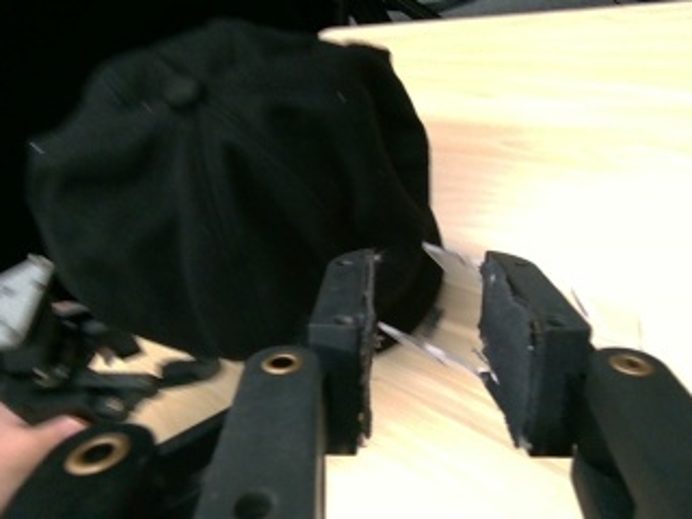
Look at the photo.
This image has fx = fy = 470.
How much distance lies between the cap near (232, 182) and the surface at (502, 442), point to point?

9.4in

